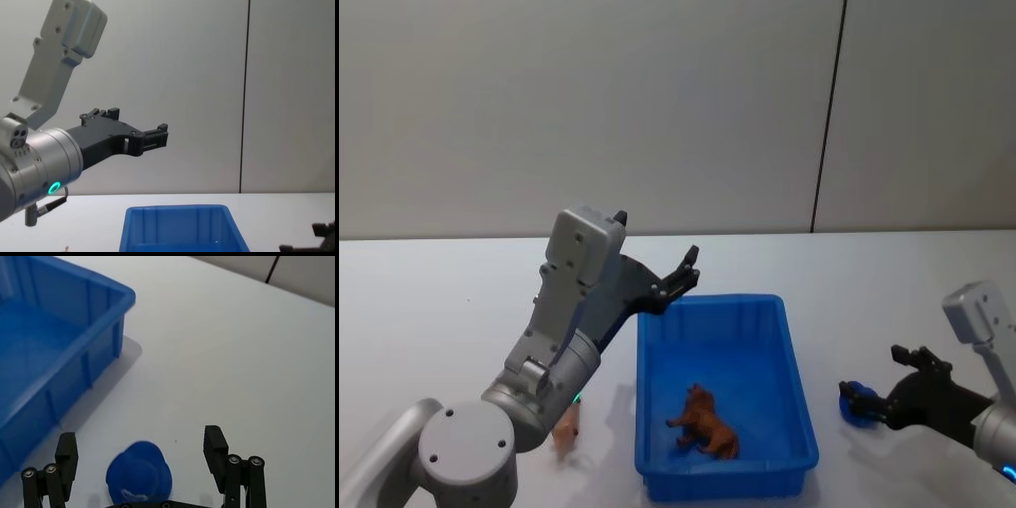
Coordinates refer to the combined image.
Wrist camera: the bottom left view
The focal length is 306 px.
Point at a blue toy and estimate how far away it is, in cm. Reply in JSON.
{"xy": [139, 475], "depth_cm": 18.9}
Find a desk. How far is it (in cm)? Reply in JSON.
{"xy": [233, 352], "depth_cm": 33.1}
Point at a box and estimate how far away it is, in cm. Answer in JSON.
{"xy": [88, 288], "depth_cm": 29.4}
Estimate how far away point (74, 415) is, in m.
0.27
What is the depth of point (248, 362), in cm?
32.2
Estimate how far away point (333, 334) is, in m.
0.36
